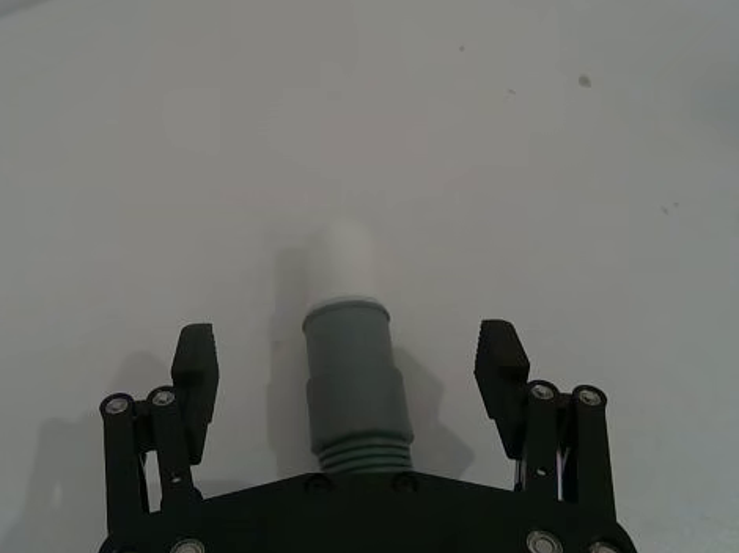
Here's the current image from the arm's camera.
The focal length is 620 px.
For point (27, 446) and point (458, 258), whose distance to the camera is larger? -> point (458, 258)
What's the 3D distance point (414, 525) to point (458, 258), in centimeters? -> around 11 cm
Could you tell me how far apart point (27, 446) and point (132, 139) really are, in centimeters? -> around 11 cm
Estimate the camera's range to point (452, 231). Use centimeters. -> around 21 cm
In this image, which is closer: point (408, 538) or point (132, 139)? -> point (408, 538)
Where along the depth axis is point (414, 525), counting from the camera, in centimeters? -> around 11 cm
